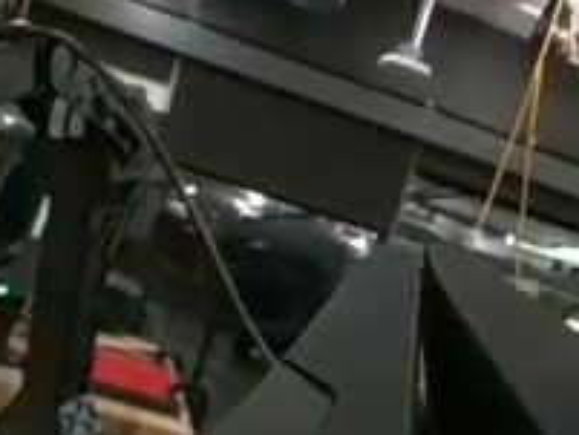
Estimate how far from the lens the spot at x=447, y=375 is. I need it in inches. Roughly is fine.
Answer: 4
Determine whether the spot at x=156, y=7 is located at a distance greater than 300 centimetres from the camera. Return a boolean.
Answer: True
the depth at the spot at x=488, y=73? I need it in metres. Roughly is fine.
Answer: 4.71
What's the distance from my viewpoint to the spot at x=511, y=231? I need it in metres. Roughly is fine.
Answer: 4.63
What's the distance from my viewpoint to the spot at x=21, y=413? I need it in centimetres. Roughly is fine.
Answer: 72
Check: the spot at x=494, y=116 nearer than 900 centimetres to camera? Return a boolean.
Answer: True
